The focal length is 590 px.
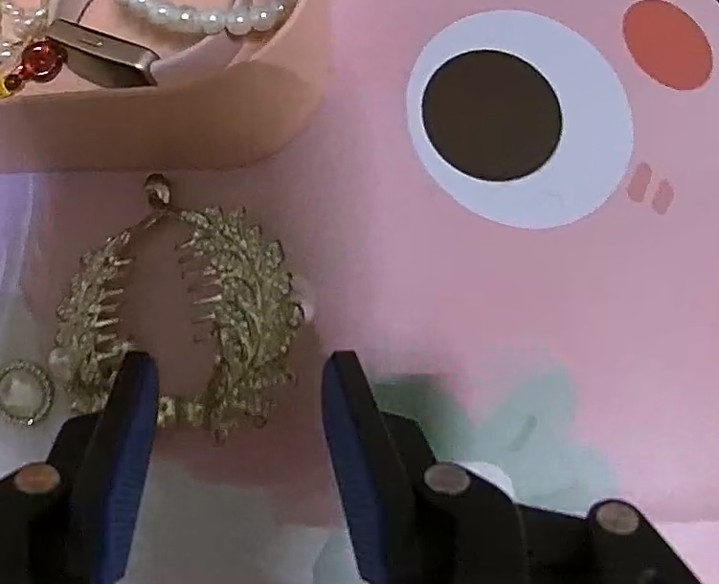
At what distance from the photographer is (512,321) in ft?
0.49

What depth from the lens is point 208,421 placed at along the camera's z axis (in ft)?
0.48

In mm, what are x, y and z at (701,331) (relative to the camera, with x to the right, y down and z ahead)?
(97, 14, 145)

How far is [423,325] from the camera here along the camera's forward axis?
149 mm

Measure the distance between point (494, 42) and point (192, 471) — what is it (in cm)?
14.9

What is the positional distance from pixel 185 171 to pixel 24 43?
7.6 centimetres

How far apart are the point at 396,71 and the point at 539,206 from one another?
2.22 inches

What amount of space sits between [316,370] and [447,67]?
93 mm

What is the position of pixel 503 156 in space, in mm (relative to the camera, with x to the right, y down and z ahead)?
(41, -36, 156)

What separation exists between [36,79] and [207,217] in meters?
0.08

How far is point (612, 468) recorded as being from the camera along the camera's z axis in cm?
14.0

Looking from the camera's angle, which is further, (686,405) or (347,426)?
(686,405)

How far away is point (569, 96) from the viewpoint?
15.8 centimetres

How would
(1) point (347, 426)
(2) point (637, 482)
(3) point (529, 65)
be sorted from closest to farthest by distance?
1. (1) point (347, 426)
2. (2) point (637, 482)
3. (3) point (529, 65)

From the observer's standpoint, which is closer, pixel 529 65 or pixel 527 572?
pixel 527 572

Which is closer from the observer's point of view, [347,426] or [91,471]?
[91,471]

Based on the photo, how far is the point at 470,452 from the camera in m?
0.14

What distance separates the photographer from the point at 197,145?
143 millimetres

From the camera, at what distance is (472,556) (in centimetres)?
7.0

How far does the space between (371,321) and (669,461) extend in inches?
3.63

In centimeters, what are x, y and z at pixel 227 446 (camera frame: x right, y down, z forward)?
(-3.3, 4.1, 14.6)

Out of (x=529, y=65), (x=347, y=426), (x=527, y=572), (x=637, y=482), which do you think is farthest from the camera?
(x=529, y=65)

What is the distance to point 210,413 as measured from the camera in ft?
0.48
